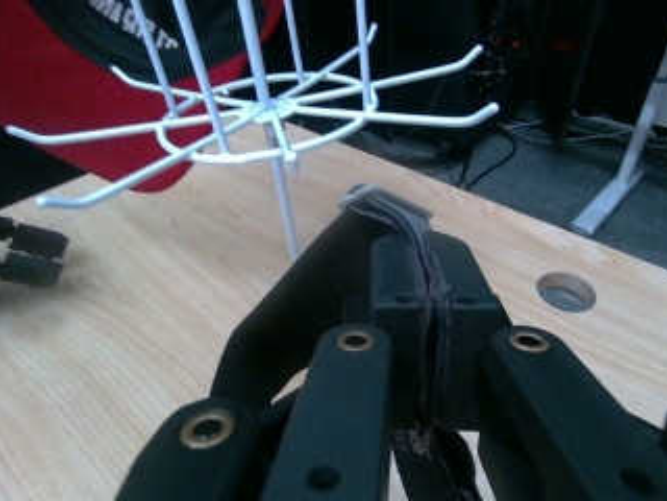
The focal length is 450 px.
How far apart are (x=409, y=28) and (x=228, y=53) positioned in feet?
4.768

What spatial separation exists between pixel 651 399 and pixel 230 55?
367 millimetres

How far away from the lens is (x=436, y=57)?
155.0 cm

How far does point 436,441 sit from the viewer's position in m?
0.086

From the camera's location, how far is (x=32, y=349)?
383mm

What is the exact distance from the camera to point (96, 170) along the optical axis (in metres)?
0.346

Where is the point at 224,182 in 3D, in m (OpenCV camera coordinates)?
(-0.131, -0.083, 0.564)

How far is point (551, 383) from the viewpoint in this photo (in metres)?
0.060

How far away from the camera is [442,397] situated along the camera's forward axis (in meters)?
0.082

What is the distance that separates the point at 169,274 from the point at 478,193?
4.345ft

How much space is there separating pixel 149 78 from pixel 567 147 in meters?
1.824

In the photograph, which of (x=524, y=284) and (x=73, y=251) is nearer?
(x=524, y=284)

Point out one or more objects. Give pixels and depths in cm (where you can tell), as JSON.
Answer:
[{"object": "thin strap", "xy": [388, 205]}, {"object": "cap", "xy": [63, 84], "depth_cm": 31.8}, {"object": "rack", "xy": [274, 103], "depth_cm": 22.1}]

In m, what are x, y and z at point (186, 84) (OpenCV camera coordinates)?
(-0.098, -0.111, 0.311)

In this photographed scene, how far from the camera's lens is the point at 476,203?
49.3cm

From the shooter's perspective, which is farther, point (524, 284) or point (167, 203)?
point (167, 203)

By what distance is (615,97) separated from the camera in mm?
1764

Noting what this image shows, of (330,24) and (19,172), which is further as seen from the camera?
(330,24)
